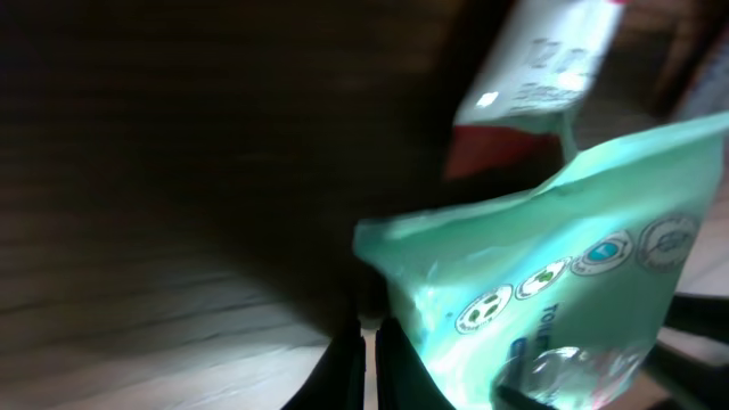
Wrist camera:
- distance camera to the surface at (471, 153): 3 in
- measured depth of the surface at (281, 322): 3 in
- nearest to cam (the surface at (574, 302)|the surface at (279, 172)): The surface at (279, 172)
- the surface at (349, 306) distance from viewpoint: 4 in
